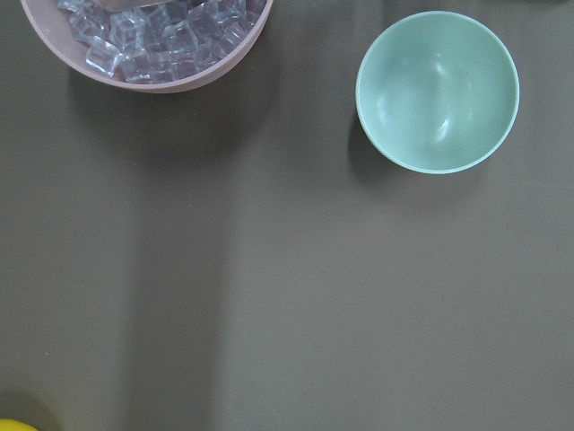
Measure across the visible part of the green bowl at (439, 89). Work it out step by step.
True size ≈ 13.5 cm
Opposite edges: (356, 92), (518, 92)
Size in the image = 518 − 356 = 162 px
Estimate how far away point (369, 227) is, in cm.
40.3
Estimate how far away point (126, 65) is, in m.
0.349
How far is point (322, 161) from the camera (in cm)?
40.3
